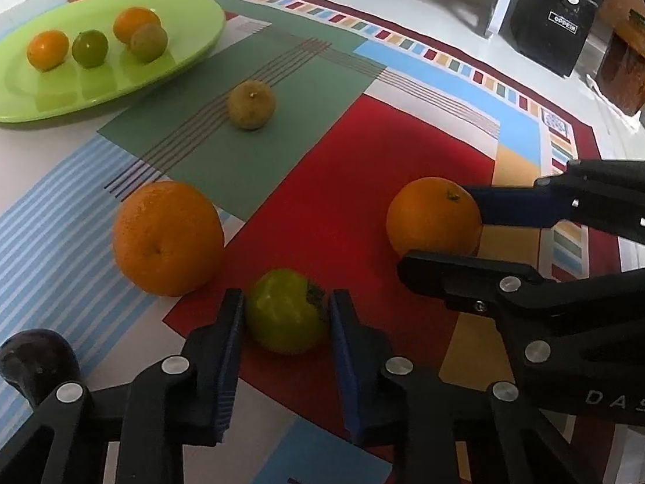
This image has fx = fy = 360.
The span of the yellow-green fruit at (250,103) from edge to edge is 26 mm.
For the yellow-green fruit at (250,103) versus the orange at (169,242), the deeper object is the yellow-green fruit.
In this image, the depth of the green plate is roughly 191 mm.
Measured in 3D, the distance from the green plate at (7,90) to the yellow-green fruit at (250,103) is 188 mm.
